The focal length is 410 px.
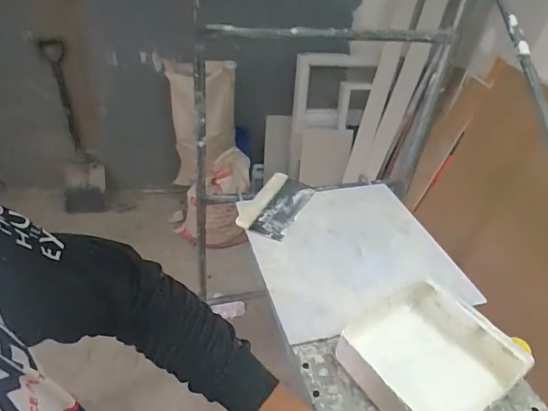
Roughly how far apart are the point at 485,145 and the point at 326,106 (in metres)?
1.04

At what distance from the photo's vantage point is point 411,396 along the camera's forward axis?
28.61 inches

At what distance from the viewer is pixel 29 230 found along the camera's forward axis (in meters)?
0.35

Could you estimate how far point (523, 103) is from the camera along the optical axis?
1374mm

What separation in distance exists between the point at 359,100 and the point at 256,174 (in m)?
0.83

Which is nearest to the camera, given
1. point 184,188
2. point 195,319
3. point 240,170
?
point 195,319

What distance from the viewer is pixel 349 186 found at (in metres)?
1.16

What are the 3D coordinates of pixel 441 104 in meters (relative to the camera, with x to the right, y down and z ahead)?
(0.783, -0.475, 1.904)

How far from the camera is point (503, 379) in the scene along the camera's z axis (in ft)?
2.23

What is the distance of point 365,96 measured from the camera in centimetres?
225.7

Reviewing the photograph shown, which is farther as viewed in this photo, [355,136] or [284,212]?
[355,136]

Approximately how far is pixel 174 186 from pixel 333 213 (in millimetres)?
1728

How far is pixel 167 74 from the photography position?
2.14 m

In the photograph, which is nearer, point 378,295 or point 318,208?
point 378,295

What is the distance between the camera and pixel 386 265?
35.02 inches

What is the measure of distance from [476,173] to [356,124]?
868mm

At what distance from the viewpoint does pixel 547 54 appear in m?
1.37

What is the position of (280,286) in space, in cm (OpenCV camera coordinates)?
(1.4, 16.7, 84.3)

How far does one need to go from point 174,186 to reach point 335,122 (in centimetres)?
107.0

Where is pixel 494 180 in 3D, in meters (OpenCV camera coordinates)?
(0.823, -0.093, 1.516)

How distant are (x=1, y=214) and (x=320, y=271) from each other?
2.156 feet

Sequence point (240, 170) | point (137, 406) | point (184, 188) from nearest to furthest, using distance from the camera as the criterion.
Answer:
point (137, 406)
point (240, 170)
point (184, 188)

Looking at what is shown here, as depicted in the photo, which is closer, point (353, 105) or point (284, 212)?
point (284, 212)
